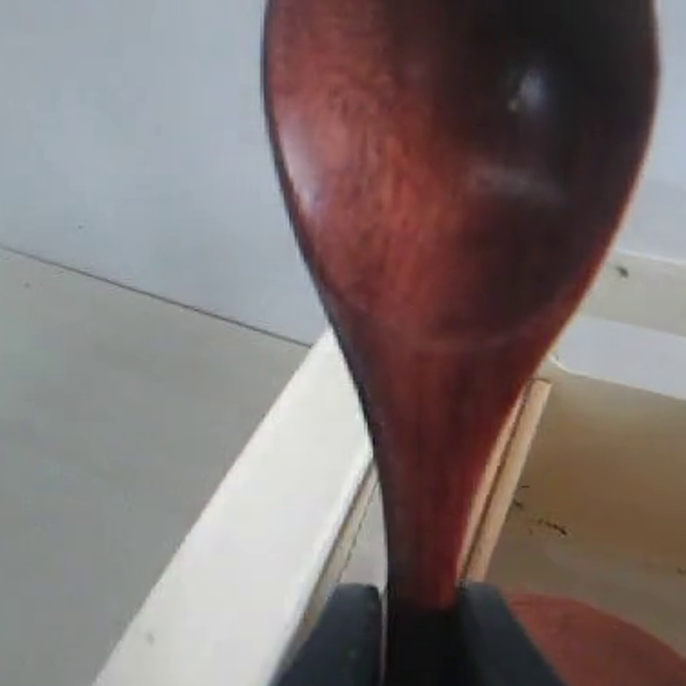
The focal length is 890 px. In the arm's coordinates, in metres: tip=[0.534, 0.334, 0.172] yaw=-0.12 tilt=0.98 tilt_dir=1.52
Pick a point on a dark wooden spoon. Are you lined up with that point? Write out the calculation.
Dark wooden spoon: at (452, 272)
Where the gripper would land, going straight down: (420, 652)
Gap right in the picture ≈ 0.006 m
Gap up in the picture ≈ 0.024 m
Picture right, in the arm's axes = (cos(yaw), sin(yaw)) = (cos(-0.12), sin(-0.12)) = (0.993, -0.120)
Picture up, in the arm's axes = (-sin(yaw), cos(yaw)) = (0.120, 0.993)
Move = gap right × picture right + gap up × picture up = 0.006 × (0.993, -0.120) + 0.024 × (0.120, 0.993) = (0.009, 0.023) m
Target = tip + move = (0.534, 0.334) + (0.009, 0.023) = (0.543, 0.357) m
Distance to move = √(0.009² + 0.023²) = 0.025 m
Lined up (within 0.02 m)? 0.025 ≥ 0.02, so no
